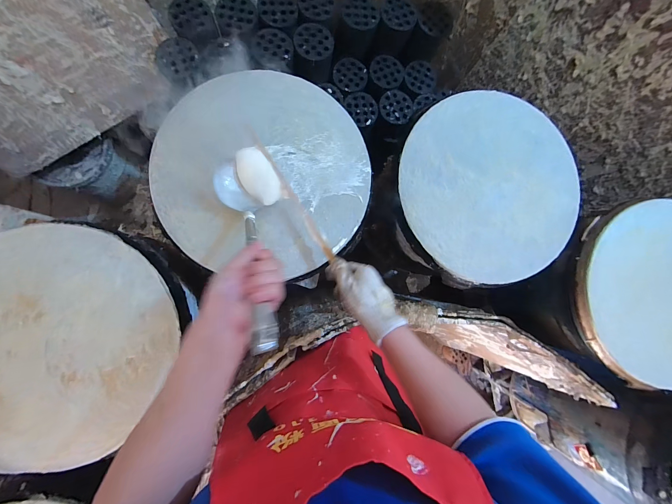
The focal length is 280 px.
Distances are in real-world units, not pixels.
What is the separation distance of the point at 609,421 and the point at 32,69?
1.736m

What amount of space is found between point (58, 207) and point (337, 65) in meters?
1.377

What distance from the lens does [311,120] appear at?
20.83 inches

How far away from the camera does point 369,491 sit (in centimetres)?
23.4

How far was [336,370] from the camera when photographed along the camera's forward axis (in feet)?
1.581

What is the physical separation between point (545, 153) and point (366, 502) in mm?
676

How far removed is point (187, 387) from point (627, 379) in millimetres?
843

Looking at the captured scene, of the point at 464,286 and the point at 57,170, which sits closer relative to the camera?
the point at 464,286

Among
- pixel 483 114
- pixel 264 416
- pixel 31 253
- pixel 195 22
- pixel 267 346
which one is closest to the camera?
pixel 267 346

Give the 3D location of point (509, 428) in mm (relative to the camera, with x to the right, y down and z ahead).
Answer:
(195, 199, 318)

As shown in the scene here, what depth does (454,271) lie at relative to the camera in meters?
0.554

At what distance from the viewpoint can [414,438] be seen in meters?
0.286

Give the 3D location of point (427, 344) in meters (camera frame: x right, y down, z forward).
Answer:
(0.477, 0.481, 1.475)

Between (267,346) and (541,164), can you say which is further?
(541,164)

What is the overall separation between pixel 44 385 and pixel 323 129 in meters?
0.620

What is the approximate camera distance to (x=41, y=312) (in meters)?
0.446

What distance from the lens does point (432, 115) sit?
55.5cm

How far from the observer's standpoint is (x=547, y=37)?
2.928 feet

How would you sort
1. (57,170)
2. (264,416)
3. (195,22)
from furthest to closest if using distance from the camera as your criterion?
(57,170)
(195,22)
(264,416)

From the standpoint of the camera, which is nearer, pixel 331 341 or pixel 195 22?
pixel 331 341

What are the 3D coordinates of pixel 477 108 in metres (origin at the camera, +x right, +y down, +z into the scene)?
(0.290, -0.293, 0.577)

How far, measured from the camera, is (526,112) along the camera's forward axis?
1.963 feet

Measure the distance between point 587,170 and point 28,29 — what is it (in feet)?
5.348
